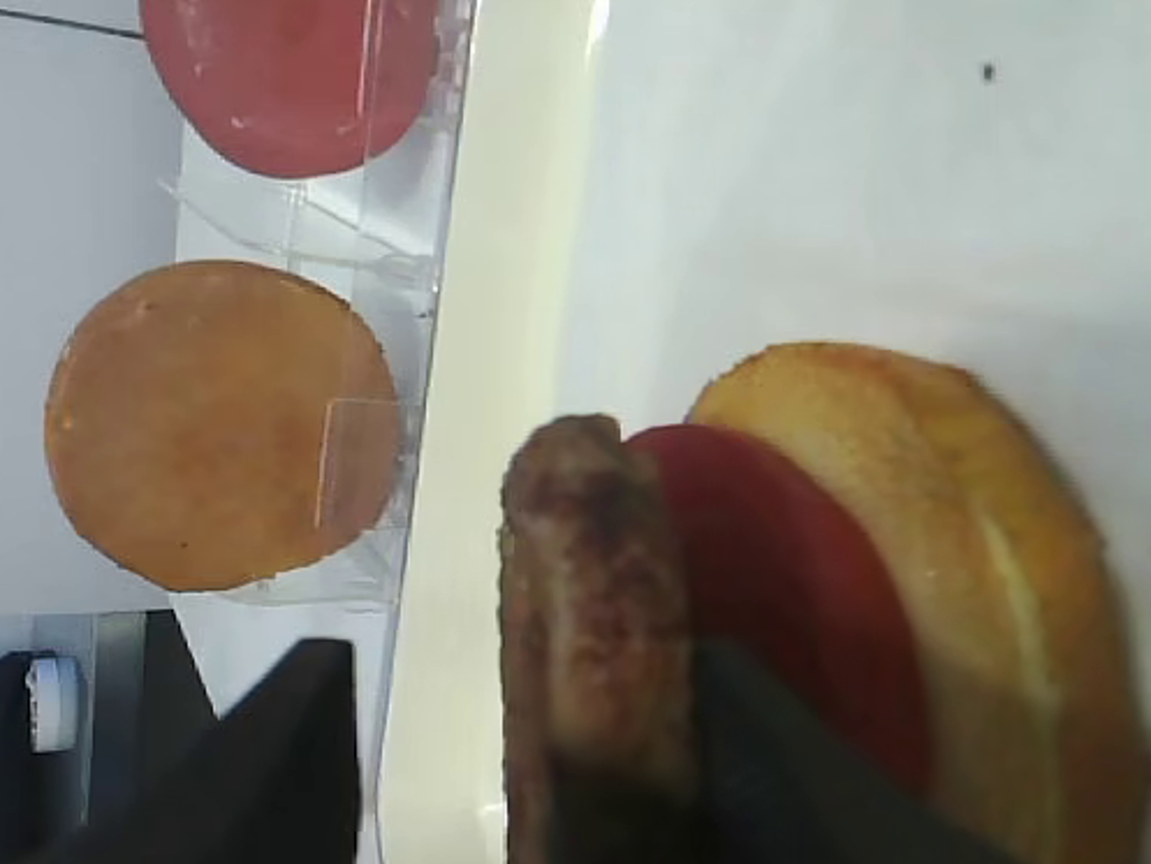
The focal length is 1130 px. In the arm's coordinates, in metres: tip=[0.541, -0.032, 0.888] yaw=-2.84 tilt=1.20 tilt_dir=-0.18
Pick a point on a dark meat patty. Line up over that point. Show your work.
Dark meat patty: at (589, 709)
Going straight down, the gripper lands at: (802, 679)
Gap right in the picture ~ 0.017 m (as if seen from straight overhead; perspective puts the point's pixel left of the landing spot)
Gap up in the picture ~ 0.001 m
Picture right, in the arm's axes = (cos(yaw), sin(yaw)) = (cos(-2.84), sin(-2.84)) = (-0.955, -0.297)
Picture up, in the arm's axes = (-sin(yaw), cos(yaw)) = (0.297, -0.955)
Move = gap right * picture right + gap up * picture up = 0.017 * (-0.955, -0.297) + 0.001 * (0.297, -0.955) = (-0.016, -0.006) m
Goal = tip + move = (0.541, -0.032) + (-0.016, -0.006) = (0.525, -0.038) m
Distance to move = sqrt((-0.016)**2 + (-0.006)**2) = 0.017 m
Lined up already (within 0.02 m)? 0.017 < 0.02, so yes
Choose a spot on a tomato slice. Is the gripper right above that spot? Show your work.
Tomato slice: at (774, 589)
Going straight down, the gripper lands at: (802, 679)
Gap right in the picture ~ -0.003 m
Gap up in the picture ~ 0.010 m
Picture right, in the arm's axes = (cos(yaw), sin(yaw)) = (cos(-2.84), sin(-2.84)) = (-0.955, -0.297)
Picture up, in the arm's axes = (-sin(yaw), cos(yaw)) = (0.297, -0.955)
Move = gap right * picture right + gap up * picture up = -0.003 * (-0.955, -0.297) + 0.010 * (0.297, -0.955) = (0.006, -0.009) m
Goal = tip + move = (0.541, -0.032) + (0.006, -0.009) = (0.547, -0.041) m
Distance to move = sqrt(0.006**2 + (-0.009)**2) = 0.011 m
Lined up (within 0.02 m)? 0.011 < 0.02, so yes
